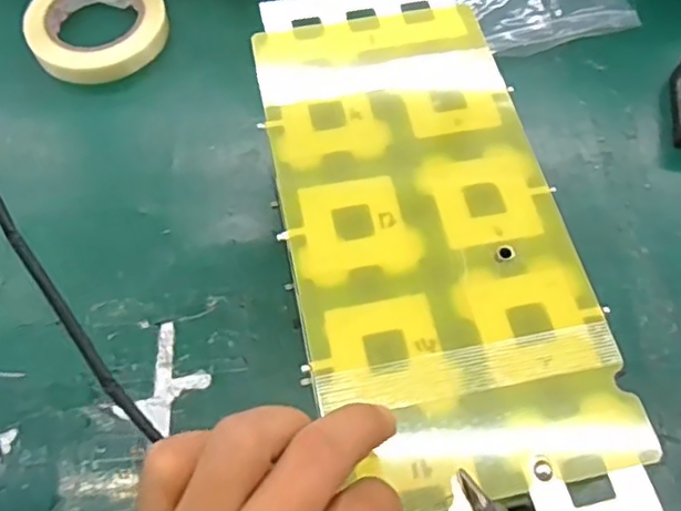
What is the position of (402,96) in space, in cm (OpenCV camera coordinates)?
(3.5, -9.0, 37.1)

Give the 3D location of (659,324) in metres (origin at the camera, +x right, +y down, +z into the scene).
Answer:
(0.216, 0.046, 0.455)

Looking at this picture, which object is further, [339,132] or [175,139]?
[175,139]

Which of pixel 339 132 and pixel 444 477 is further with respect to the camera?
pixel 339 132

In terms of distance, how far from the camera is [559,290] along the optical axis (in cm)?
32.2

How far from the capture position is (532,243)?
1.090ft

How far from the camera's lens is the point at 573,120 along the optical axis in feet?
1.752

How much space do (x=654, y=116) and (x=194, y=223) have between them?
37.9 cm

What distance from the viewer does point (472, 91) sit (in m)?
0.372

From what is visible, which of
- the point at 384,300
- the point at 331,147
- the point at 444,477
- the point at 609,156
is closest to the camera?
the point at 444,477

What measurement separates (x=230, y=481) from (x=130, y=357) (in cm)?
27.5

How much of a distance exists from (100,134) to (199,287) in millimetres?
167

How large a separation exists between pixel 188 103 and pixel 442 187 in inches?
11.74

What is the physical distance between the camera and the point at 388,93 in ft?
1.215

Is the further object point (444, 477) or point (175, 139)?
point (175, 139)

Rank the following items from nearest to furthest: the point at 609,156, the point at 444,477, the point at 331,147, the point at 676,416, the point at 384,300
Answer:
the point at 444,477 → the point at 384,300 → the point at 331,147 → the point at 676,416 → the point at 609,156

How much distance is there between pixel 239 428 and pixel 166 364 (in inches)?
10.25

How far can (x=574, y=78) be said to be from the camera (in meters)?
0.551

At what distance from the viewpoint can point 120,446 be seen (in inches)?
16.87

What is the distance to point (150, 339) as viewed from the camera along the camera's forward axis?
45.8cm

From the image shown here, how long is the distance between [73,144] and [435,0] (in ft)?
1.000

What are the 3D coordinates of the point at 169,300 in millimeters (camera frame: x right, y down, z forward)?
(-118, 30, 462)

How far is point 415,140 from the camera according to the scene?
358 millimetres
